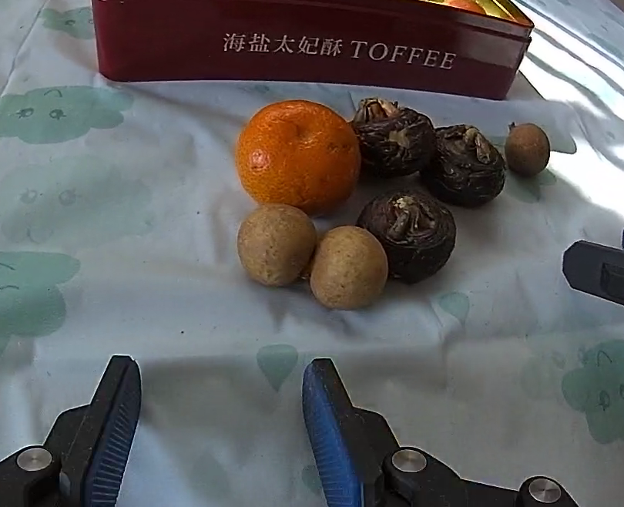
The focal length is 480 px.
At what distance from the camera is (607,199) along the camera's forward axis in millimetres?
229

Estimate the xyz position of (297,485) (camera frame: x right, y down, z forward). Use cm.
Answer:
(-0.2, 6.1, 11.4)

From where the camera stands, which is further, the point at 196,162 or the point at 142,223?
the point at 196,162

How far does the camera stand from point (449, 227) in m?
0.157

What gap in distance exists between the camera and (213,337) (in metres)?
0.134

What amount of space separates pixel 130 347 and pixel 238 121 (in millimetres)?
109

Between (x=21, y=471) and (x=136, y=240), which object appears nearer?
(x=21, y=471)

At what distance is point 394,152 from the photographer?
0.547 ft

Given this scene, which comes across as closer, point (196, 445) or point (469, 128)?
point (196, 445)

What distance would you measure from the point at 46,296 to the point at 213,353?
55 millimetres

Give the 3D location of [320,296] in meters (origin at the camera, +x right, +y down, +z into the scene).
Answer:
(0.003, 0.013, 0.141)

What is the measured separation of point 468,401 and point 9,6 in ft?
1.073

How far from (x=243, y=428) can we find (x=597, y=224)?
0.199 metres

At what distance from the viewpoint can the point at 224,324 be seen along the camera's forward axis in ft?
0.450

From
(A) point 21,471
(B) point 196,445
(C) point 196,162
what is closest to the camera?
(A) point 21,471

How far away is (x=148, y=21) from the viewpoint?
6.99 inches

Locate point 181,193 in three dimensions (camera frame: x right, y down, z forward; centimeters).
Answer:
(-4.6, -2.1, 16.3)

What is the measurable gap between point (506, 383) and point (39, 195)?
0.176 meters

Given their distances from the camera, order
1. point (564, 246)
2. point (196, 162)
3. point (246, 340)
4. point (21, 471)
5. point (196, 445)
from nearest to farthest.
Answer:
1. point (21, 471)
2. point (196, 445)
3. point (246, 340)
4. point (196, 162)
5. point (564, 246)

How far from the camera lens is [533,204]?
0.207 metres

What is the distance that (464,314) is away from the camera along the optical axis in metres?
0.159

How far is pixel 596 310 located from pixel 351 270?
0.122 meters

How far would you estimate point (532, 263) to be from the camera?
183mm
